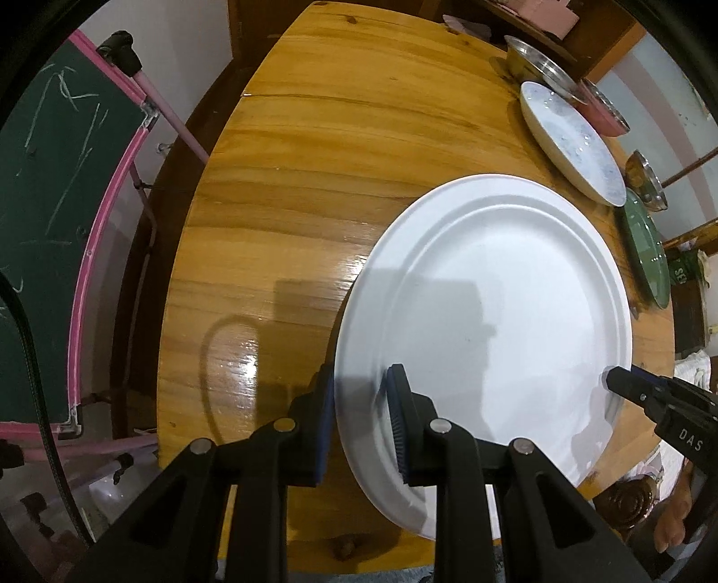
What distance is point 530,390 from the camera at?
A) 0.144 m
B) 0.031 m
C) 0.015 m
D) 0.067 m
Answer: A
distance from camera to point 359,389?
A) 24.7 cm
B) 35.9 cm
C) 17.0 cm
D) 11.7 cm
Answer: D
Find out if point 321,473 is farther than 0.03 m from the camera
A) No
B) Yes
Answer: B
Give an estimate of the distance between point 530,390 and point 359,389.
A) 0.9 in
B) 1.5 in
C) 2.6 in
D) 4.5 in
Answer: D
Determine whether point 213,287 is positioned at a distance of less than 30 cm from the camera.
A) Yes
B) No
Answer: A
